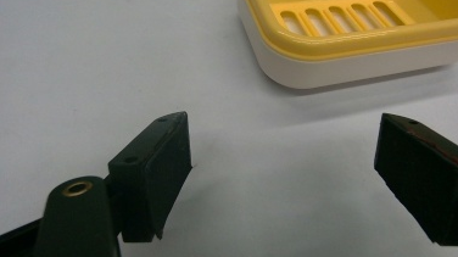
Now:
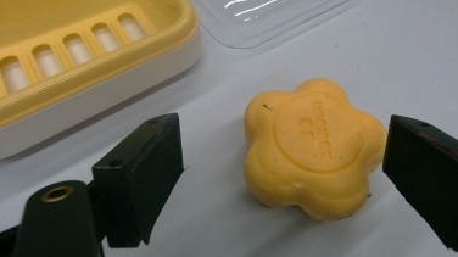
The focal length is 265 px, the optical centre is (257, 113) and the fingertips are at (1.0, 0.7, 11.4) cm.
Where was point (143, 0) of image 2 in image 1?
out of view
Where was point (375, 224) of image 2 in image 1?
out of view
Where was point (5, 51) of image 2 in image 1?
[285, 6]
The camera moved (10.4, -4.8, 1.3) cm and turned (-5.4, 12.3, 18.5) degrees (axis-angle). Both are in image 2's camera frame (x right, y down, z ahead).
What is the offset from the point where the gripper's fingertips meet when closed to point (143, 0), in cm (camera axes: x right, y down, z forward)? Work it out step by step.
Same point in image 1: out of view, so can't triangulate
Depth ≈ 17.9 cm
Right of the camera = (x − centre x) × depth ÷ focal length = (143 − 257) × 17.9 ÷ 265 = -7.7 cm
Down from the camera = (y − centre y) × depth ÷ focal length = (0 − 113) × 17.9 ÷ 265 = -7.6 cm
From the fingertips = (right, down, depth) − fingertips = (-7.7, -7.6, 17.9) − (1.0, 0.7, 11.4) = (-8.7, -8.3, 6.5) cm
Between the fingers? no
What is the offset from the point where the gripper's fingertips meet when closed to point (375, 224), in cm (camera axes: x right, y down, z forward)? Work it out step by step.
Same point in image 1: out of view, so can't triangulate
Depth ≈ 12.3 cm
Right of the camera = (x − centre x) × depth ÷ focal length = (375 − 257) × 12.3 ÷ 265 = 5.5 cm
Down from the camera = (y − centre y) × depth ÷ focal length = (224 − 113) × 12.3 ÷ 265 = 5.2 cm
From the fingertips = (right, down, depth) − fingertips = (5.5, 5.2, 12.3) − (1.0, 0.7, 11.4) = (4.5, 4.5, 0.9) cm
Between the fingers? no
